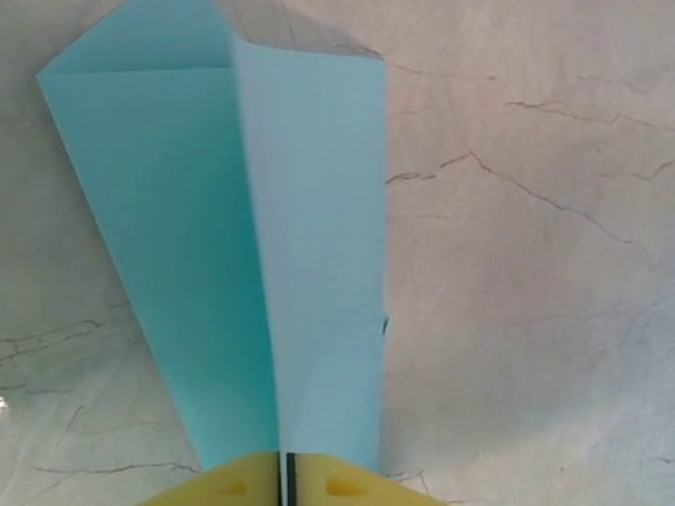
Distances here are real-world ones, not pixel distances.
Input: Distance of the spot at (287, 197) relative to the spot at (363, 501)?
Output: 6.2 cm
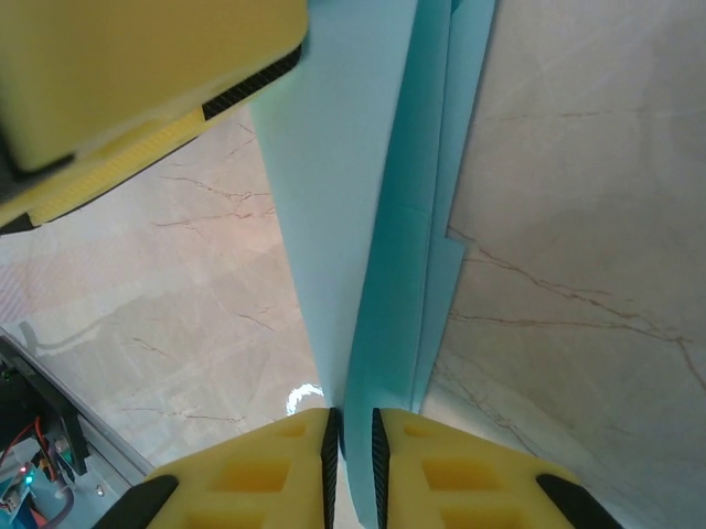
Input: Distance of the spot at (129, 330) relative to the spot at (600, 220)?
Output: 21.0 cm
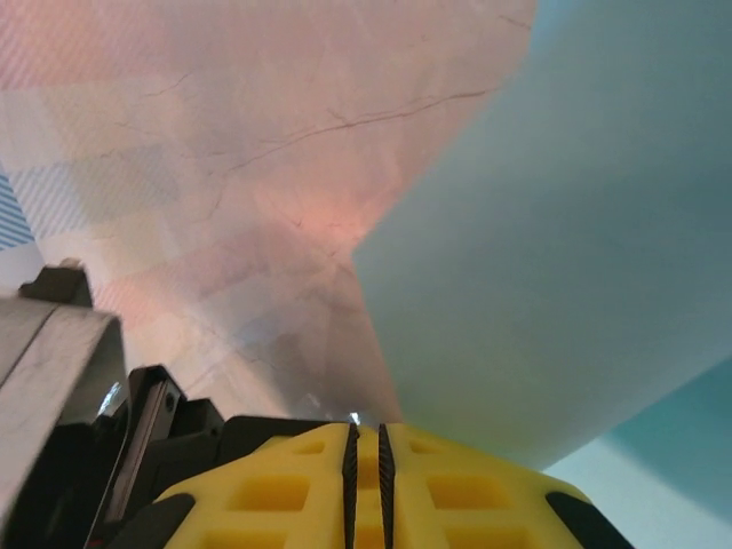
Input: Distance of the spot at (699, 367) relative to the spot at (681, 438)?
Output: 1.6 cm
